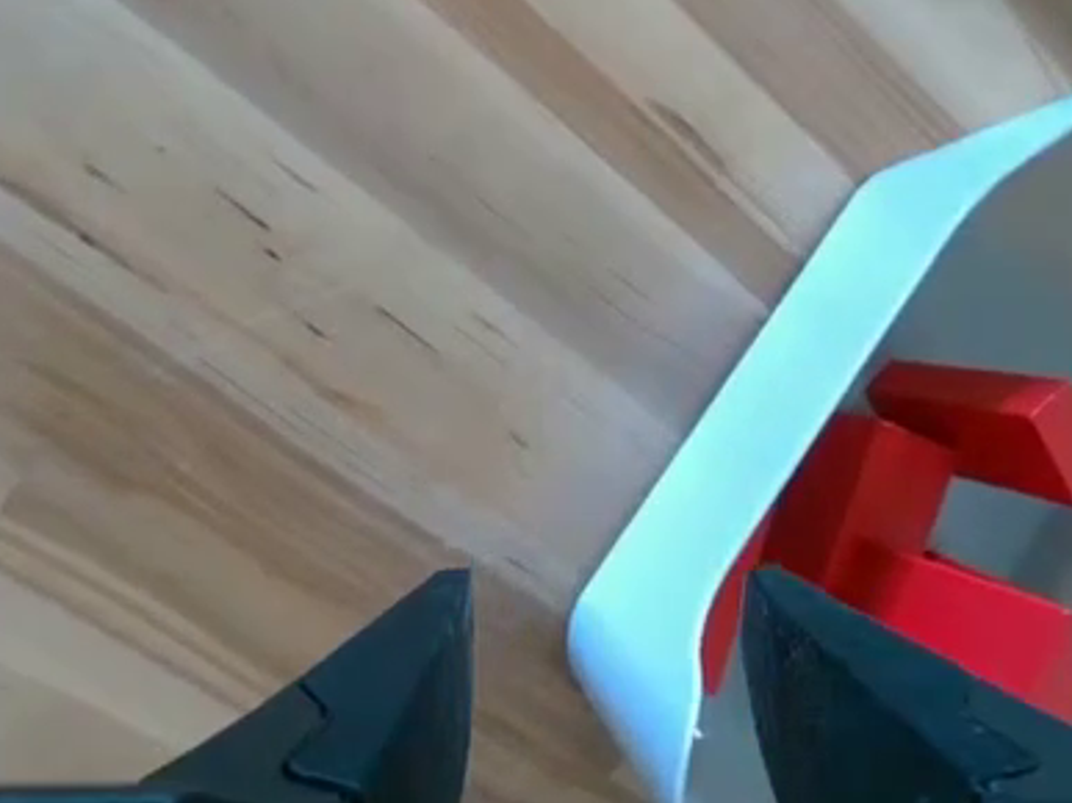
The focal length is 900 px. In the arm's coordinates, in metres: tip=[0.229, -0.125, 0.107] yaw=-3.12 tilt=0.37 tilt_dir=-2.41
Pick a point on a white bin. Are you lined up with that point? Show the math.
White bin: pixel (1004, 258)
Spot straight below the gripper: (438, 466)
Error right in the image ≈ 0.173 m
Error up in the image ≈ 0.056 m
Image right, in the arm's axes = (cos(yaw), sin(yaw)) = (cos(-3.12), sin(-3.12)) = (-1.000, -0.022)
Image up, in the arm's axes = (-sin(yaw), cos(yaw)) = (0.022, -1.000)
Move = error right × image right + error up × image up = 0.173 × (-1.000, -0.022) + 0.056 × (0.022, -1.000) = (-0.172, -0.060) m
Goal = tip + move = (0.229, -0.125) + (-0.172, -0.060) = (0.057, -0.185) m
Length of the move = √((-0.172)² + (-0.060)²) = 0.182 m
Lined up (within 0.02 m)? 0.182 ≥ 0.02, so no
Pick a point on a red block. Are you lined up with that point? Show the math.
Red block: pixel (1009, 419)
Spot straight below the gripper: (438, 466)
Error right in the image ≈ 0.130 m
Error up in the image ≈ 0.013 m
Image right, in the arm's axes = (cos(yaw), sin(yaw)) = (cos(-3.12), sin(-3.12)) = (-1.000, -0.022)
Image up, in the arm's axes = (-sin(yaw), cos(yaw)) = (0.022, -1.000)
Move = error right × image right + error up × image up = 0.130 × (-1.000, -0.022) + 0.013 × (0.022, -1.000) = (-0.130, -0.016) m
Goal = tip + move = (0.229, -0.125) + (-0.130, -0.016) = (0.099, -0.141) m
Length of the move = √((-0.130)² + (-0.016)²) = 0.131 m
Lined up (within 0.02 m)? 0.131 ≥ 0.02, so no
